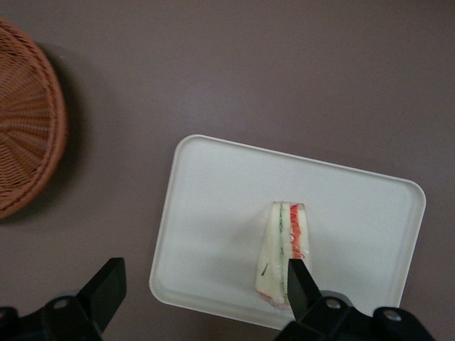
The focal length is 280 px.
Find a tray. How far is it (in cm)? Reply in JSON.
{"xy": [364, 214], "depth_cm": 41.3}
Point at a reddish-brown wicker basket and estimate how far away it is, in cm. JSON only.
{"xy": [32, 106], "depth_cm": 41.1}
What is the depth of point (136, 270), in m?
0.43
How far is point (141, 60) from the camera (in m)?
0.42
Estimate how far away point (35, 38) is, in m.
0.42
